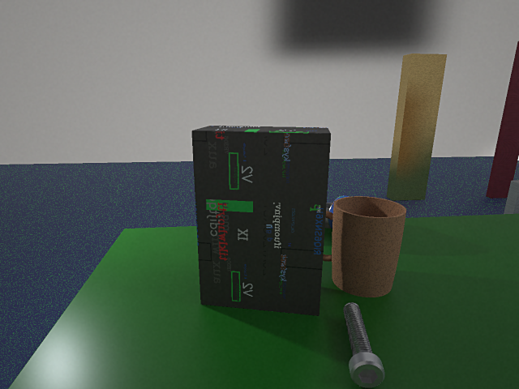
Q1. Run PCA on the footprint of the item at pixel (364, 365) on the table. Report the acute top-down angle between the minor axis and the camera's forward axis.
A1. 83 degrees.

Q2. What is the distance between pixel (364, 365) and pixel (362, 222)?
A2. 17.3 centimetres.

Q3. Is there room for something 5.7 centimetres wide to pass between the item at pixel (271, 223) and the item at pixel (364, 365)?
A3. No.

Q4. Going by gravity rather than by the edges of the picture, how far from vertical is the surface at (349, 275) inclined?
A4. 4 degrees.

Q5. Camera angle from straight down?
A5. 74 degrees.

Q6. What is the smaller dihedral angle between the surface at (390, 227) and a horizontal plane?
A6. 89 degrees.

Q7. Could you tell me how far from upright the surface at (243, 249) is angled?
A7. 0 degrees.

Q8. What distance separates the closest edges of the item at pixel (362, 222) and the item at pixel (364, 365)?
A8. 5.2 centimetres.

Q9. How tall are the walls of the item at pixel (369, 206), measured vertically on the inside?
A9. 11.0 centimetres.

